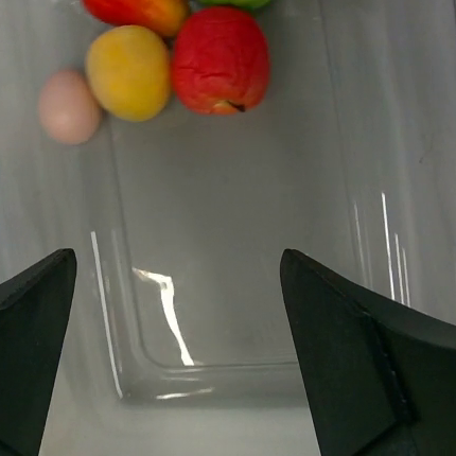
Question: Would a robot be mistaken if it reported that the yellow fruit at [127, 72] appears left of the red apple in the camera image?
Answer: no

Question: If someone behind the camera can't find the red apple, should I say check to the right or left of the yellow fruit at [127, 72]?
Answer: right

